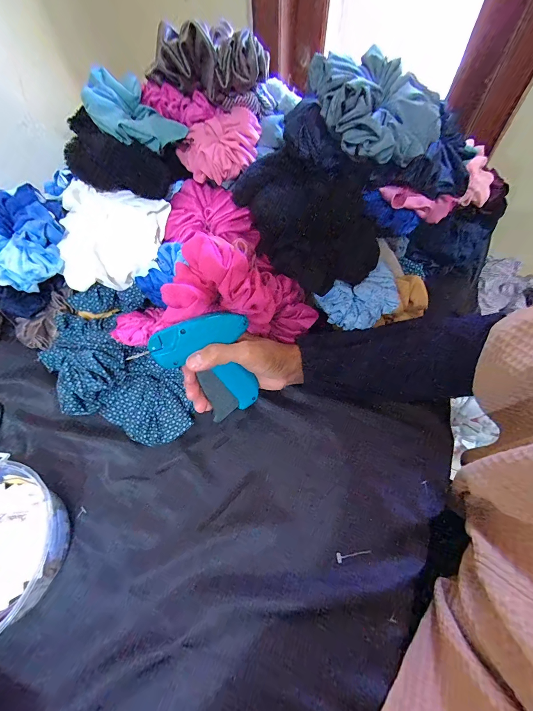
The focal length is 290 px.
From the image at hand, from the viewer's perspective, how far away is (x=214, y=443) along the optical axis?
0.337 metres

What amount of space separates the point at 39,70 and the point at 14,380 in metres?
0.525

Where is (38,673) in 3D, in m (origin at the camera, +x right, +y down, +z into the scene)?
(-0.184, 0.257, 0.238)

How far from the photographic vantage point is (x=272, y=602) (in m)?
0.260

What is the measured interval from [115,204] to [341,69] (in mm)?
266

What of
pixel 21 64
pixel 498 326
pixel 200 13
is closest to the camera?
pixel 498 326

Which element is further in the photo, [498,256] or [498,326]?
[498,256]

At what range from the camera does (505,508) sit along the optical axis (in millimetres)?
231

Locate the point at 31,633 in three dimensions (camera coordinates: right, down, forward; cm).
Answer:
(-20.0, 23.6, 25.0)

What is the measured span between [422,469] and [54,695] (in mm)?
373

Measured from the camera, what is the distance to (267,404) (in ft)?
1.171

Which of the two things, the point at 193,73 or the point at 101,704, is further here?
the point at 193,73

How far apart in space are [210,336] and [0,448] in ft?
0.905

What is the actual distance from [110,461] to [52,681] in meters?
0.169

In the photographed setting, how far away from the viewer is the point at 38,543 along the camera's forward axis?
256 mm

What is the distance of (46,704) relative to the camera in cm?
22.6

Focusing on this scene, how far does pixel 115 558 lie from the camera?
0.928ft

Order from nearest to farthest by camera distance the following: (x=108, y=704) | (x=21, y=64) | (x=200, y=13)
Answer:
(x=108, y=704), (x=21, y=64), (x=200, y=13)

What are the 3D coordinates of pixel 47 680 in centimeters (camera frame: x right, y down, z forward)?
(-17.5, 26.0, 23.5)

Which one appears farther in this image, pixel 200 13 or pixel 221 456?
pixel 200 13

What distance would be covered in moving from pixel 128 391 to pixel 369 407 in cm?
28.5

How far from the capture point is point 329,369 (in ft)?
1.207

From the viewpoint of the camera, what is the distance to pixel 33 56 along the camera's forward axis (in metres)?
0.479
